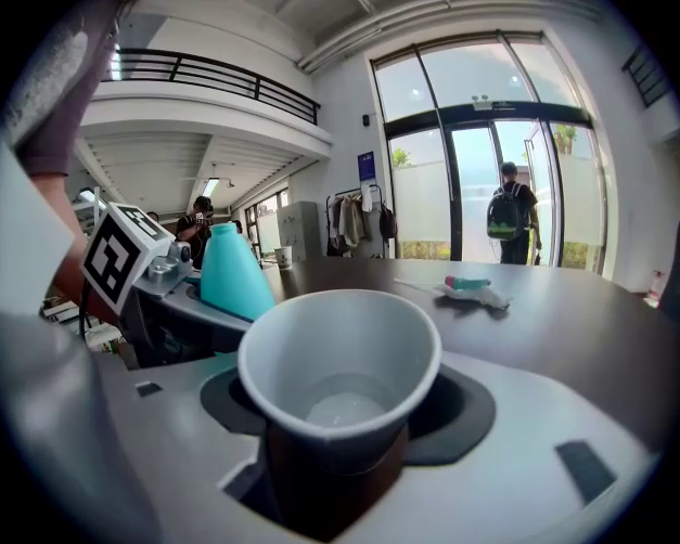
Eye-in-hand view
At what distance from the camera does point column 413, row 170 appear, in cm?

213.8

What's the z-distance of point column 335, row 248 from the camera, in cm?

275.5

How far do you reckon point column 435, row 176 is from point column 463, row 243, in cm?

106.7

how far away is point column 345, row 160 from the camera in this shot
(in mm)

2480

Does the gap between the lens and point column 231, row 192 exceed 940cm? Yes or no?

no

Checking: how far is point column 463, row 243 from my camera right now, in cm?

198.2

